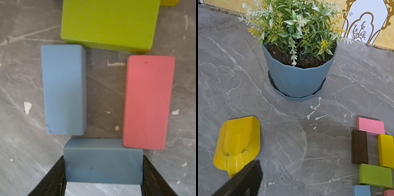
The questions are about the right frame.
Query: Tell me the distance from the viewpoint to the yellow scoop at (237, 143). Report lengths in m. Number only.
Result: 0.295
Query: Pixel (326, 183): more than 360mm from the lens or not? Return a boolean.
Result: False
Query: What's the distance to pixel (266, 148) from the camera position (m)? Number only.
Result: 0.316
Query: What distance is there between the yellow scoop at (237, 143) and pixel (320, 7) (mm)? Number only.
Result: 244
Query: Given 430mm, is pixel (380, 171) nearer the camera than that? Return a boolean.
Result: True
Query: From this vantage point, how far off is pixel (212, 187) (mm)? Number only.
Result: 290
